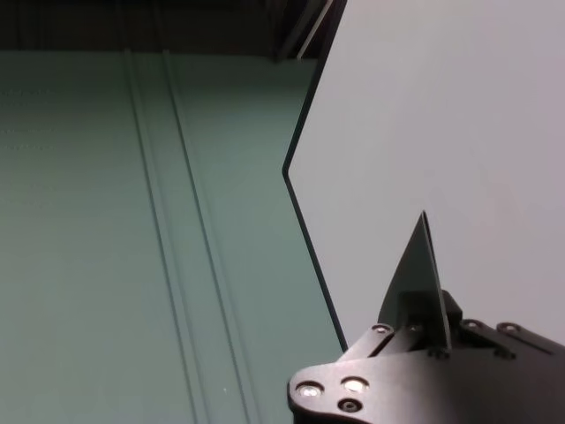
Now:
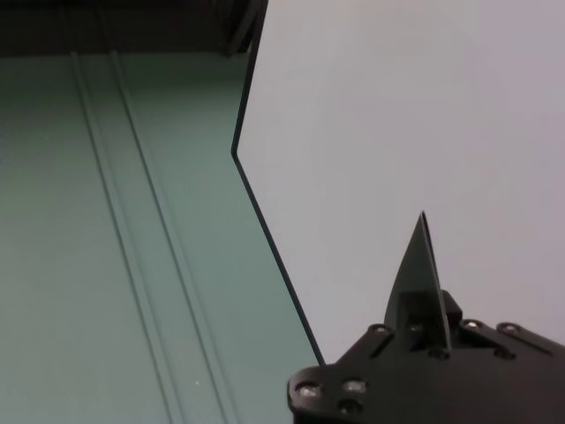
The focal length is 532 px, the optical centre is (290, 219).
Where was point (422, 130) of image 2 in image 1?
[502, 186]
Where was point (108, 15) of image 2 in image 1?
[163, 14]
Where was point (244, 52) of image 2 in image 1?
[295, 58]
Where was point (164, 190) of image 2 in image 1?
[206, 193]
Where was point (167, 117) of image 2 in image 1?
[214, 120]
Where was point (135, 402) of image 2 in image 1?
[165, 406]
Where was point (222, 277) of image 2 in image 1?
[257, 286]
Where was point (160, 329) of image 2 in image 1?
[193, 334]
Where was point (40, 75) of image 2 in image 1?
[93, 71]
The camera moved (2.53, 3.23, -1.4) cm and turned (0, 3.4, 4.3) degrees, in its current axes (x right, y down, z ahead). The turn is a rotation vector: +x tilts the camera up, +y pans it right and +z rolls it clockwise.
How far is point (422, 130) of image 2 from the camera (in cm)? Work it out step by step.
Match in image 1: (502, 186)
Lens distortion: small
Corrected for the turn = (502, 186) rotated by (0, -3.4, -4.3) degrees = (463, 172)
Shift in y = 172 − 130 = 42 px
Pixels from centre = 172 − 219 = -47 px
Depth = (focal length × move down − pixels from centre × move ahead) / shift = (532 × 3.23 − (-47) × (-1.4)) / 42 = (1718.36 − 65.8) / 42 = 1652.56 / 42 = 39.3 cm
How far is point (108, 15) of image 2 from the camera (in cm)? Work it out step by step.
Match in image 1: (163, 14)
Lens distortion: small
Corrected for the turn = (163, 14) rotated by (0, -3.4, -4.3) degrees = (114, 22)
Shift in y = 22 − 15 = 7 px, too small to triangulate
Depth ≈ 209.7 cm
